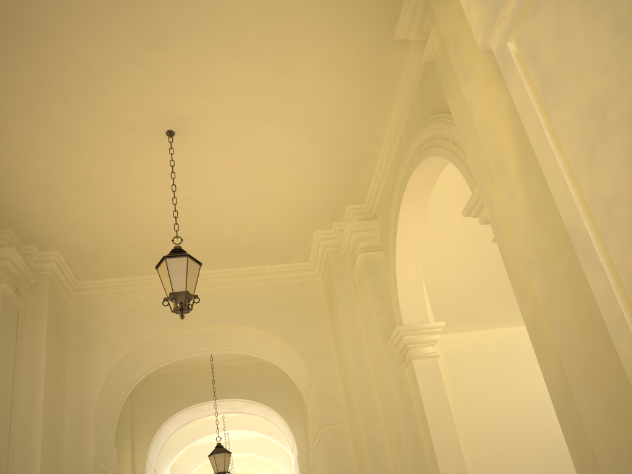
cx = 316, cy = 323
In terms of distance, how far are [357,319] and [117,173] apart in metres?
4.10

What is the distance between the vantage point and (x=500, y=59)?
245cm

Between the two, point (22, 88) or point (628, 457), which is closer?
point (628, 457)

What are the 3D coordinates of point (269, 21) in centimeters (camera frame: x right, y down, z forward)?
(-47, -308, 551)

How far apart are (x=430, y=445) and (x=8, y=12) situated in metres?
6.47

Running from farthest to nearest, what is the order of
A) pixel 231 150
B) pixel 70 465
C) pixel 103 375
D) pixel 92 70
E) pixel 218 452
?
pixel 218 452 > pixel 103 375 > pixel 70 465 > pixel 231 150 > pixel 92 70

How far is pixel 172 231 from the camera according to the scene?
8481mm

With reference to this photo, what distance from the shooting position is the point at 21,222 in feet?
25.3

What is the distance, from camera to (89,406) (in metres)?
8.67

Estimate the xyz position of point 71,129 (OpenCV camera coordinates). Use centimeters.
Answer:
(-288, -227, 636)

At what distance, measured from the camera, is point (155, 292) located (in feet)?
31.5

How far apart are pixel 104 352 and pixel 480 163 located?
7010mm

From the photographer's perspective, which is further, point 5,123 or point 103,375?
point 103,375

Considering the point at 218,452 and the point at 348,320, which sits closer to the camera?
the point at 348,320

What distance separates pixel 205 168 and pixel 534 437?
432 inches

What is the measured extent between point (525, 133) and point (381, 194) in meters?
5.03

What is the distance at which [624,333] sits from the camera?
6.08 ft

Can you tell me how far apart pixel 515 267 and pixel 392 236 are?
3.64 metres

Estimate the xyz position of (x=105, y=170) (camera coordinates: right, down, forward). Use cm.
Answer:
(-274, -199, 703)

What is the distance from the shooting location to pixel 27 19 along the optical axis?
16.7 ft

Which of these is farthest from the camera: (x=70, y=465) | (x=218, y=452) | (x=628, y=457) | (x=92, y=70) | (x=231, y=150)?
(x=218, y=452)

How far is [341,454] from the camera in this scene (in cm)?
875

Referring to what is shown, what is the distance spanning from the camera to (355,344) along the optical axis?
849 centimetres
